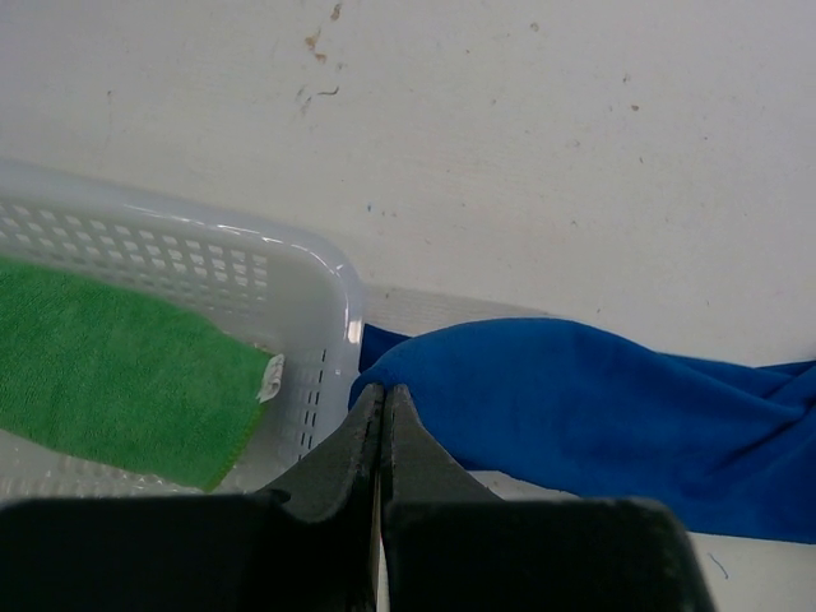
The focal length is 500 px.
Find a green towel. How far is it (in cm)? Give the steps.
Pixel: (120, 379)
Opposite edges: (96, 460), (142, 294)
Span in the image = √((142 − 96)² + (460 − 294)²) = 172 px
True span ≈ 8.5 cm
Depth = focal length × true span / span in the image = 500 × 8.5 / 172 = 24.7 cm
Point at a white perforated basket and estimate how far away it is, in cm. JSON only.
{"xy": [270, 281], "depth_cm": 25.5}
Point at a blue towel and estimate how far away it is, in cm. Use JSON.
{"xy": [553, 402], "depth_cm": 33.8}
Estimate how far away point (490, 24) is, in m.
0.40
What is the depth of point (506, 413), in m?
0.33
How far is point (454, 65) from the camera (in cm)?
38.4
